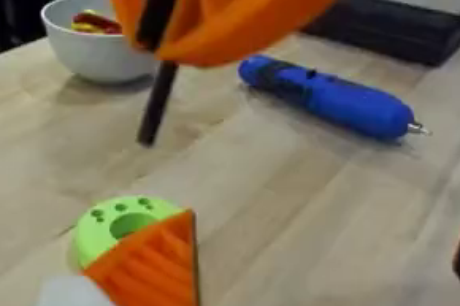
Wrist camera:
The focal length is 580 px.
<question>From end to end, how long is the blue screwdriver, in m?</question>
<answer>0.219</answer>
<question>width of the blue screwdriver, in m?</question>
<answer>0.042</answer>
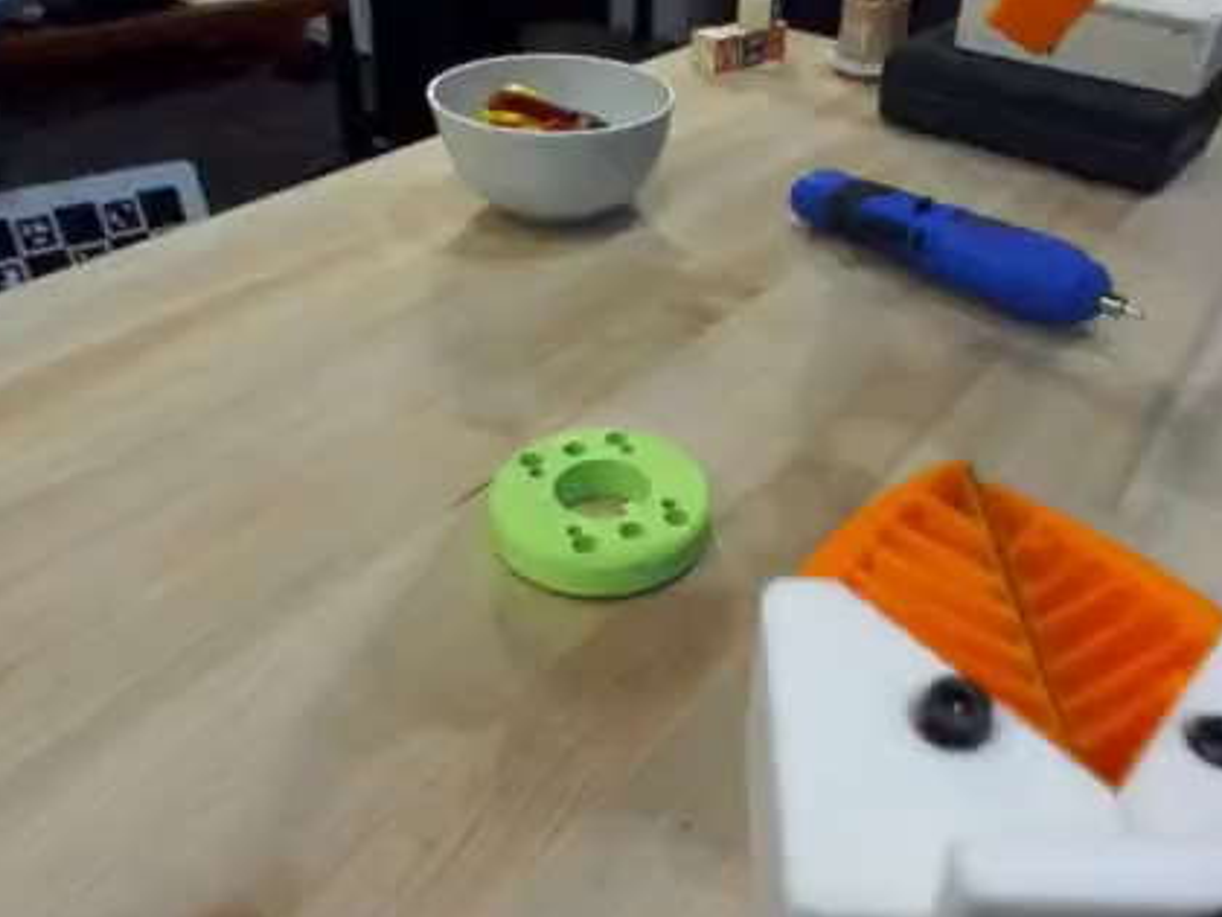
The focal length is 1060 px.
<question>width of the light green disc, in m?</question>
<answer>0.085</answer>
